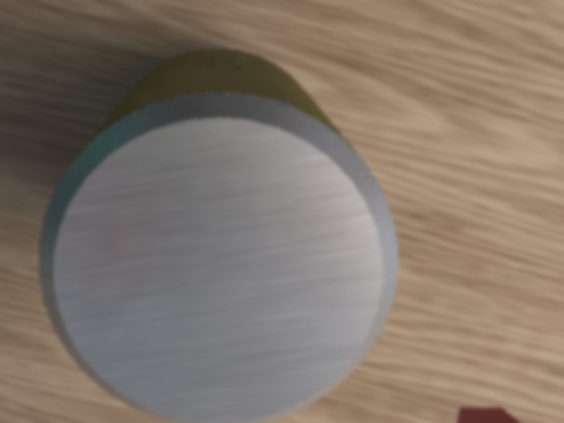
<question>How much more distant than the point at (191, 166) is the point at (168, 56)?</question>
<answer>4.0 in more distance.</answer>
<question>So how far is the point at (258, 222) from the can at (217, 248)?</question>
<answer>0.4 in or so.</answer>
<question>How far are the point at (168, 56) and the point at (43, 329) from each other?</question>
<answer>Best guess: 4.4 in.</answer>
